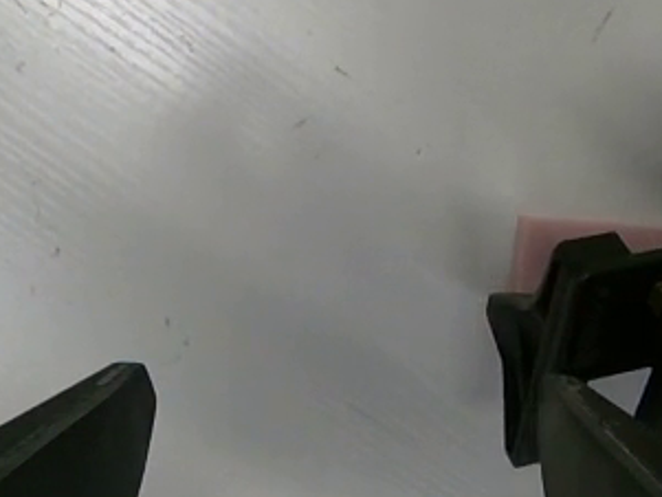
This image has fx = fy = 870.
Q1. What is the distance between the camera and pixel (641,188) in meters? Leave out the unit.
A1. 0.38

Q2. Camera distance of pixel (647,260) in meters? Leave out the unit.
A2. 0.24

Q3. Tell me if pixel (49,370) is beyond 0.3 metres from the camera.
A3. Yes.

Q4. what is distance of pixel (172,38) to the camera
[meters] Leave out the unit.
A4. 0.34

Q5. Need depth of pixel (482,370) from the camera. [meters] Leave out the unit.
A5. 0.38

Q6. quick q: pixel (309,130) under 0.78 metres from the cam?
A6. Yes.

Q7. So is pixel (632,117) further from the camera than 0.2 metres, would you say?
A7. Yes.

